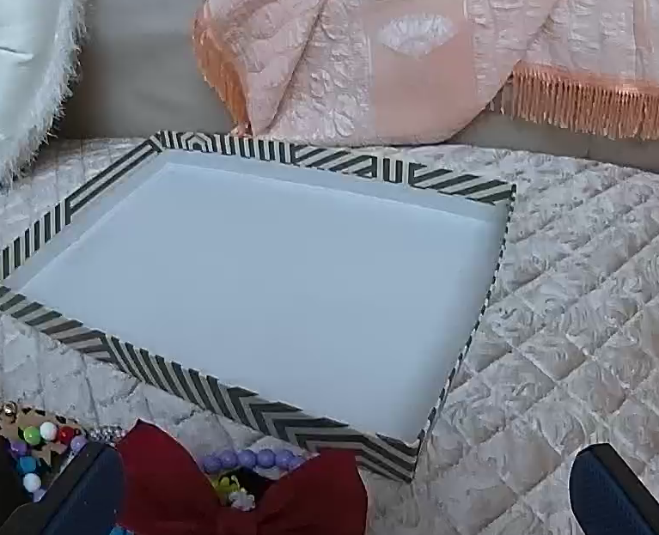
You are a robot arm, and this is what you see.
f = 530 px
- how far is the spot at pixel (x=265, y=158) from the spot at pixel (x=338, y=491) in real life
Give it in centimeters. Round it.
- Roughly 32 centimeters.
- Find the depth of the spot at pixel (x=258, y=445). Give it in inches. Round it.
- Close to 10 inches.
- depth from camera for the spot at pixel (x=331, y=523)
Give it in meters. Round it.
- The depth is 0.18 meters.
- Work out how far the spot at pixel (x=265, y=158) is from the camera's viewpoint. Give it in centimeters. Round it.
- Roughly 44 centimeters from the viewpoint.
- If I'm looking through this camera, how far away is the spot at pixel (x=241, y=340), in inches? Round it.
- That's 12 inches.
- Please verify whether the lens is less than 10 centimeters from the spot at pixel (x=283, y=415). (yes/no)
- no
